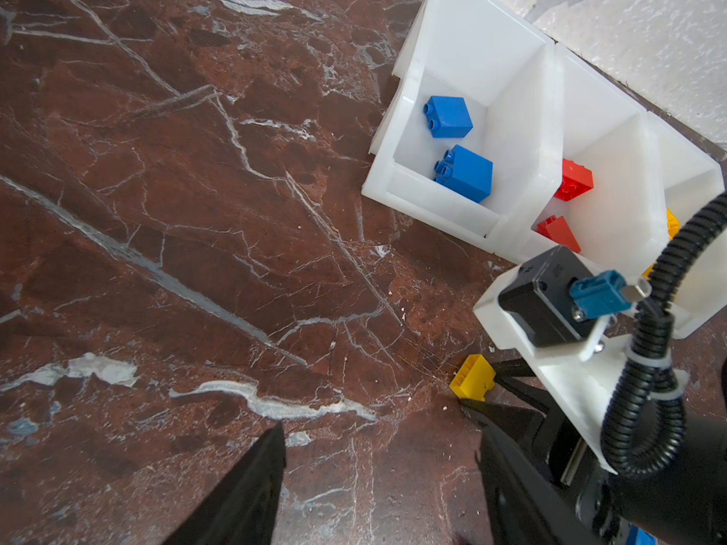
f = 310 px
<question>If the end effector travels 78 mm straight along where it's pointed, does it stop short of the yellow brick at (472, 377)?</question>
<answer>yes</answer>
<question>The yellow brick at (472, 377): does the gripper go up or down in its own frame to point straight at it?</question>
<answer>down</answer>
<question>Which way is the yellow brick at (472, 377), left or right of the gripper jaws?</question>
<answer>right</answer>
